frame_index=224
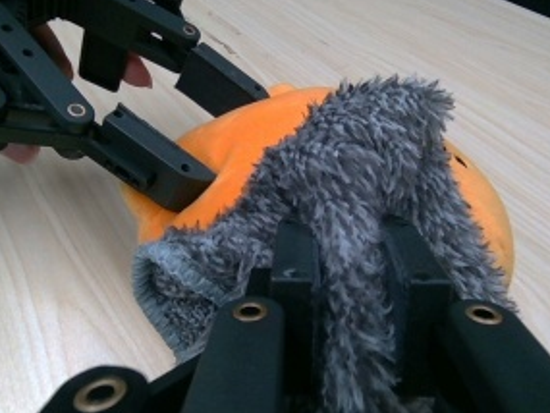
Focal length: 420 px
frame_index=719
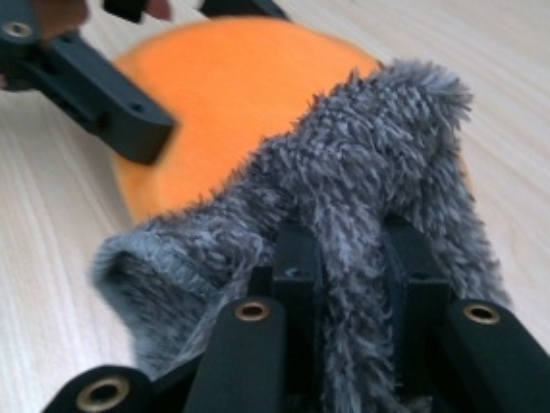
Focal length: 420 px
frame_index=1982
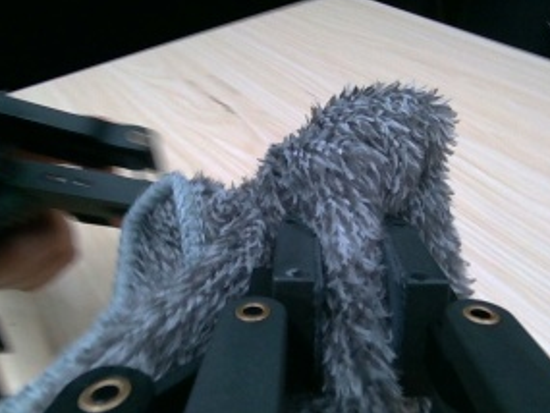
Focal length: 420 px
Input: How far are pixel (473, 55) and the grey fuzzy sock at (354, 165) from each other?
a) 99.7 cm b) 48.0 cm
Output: b)
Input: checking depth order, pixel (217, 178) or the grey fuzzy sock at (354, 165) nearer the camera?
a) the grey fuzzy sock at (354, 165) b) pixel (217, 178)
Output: a)
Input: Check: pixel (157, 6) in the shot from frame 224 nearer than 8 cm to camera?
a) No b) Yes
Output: a)
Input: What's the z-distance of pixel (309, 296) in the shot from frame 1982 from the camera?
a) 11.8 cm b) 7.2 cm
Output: b)
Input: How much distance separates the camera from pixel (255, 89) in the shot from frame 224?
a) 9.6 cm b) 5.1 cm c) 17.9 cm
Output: c)
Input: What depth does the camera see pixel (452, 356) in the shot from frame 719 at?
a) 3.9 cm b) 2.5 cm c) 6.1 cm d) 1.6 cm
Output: c)
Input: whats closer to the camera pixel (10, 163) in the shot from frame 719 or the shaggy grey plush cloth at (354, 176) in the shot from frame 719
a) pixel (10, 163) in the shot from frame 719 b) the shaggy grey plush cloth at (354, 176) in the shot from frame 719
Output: b)
